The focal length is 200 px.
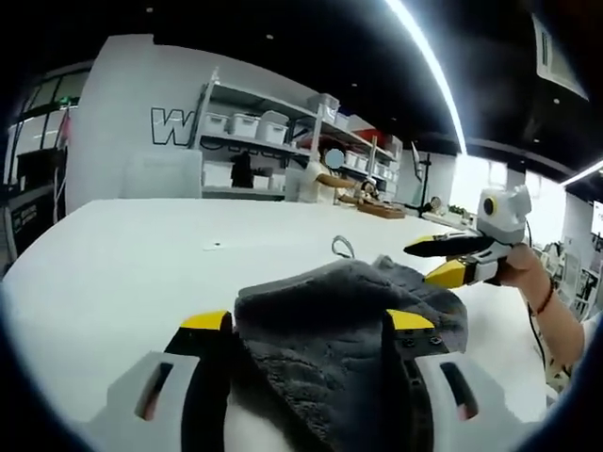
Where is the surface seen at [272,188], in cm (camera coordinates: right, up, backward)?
(-45.3, 51.2, -272.3)

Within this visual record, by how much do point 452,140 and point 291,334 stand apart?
586.8cm

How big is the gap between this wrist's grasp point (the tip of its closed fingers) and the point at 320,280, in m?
0.022

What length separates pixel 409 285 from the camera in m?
0.206

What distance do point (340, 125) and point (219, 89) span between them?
1996mm

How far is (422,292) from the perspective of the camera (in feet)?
0.620

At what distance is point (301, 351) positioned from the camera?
11.1 centimetres

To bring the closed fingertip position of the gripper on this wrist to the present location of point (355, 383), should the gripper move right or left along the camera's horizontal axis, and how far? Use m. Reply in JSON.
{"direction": "right", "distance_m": 0.032}

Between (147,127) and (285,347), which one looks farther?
(147,127)

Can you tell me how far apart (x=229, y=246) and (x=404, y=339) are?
36.1cm

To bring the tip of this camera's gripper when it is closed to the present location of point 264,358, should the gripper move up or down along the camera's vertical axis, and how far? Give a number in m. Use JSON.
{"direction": "down", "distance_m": 0.032}

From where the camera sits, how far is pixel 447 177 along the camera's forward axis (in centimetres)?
418.9

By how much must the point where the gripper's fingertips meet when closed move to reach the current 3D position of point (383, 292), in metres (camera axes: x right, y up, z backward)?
(0.071, -0.008, -0.032)

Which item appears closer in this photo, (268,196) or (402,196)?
(268,196)

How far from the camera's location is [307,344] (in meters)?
0.118

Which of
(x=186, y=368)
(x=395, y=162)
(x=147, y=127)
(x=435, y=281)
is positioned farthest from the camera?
(x=395, y=162)

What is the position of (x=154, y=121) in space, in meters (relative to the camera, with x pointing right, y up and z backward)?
(-1.932, 1.323, -1.725)

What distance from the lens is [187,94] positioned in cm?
186.6

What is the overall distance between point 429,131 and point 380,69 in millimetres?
2632

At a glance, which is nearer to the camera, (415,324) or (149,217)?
(415,324)

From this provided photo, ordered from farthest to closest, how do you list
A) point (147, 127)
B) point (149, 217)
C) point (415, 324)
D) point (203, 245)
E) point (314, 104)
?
1. point (314, 104)
2. point (147, 127)
3. point (149, 217)
4. point (203, 245)
5. point (415, 324)

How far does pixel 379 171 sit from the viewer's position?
3981 mm

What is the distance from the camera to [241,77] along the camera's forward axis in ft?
7.236

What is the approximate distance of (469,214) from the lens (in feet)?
9.158

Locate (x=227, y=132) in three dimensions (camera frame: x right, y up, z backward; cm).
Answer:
(-92.3, 110.7, -205.2)

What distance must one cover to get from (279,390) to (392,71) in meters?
3.433

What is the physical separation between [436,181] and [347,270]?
561.6 centimetres
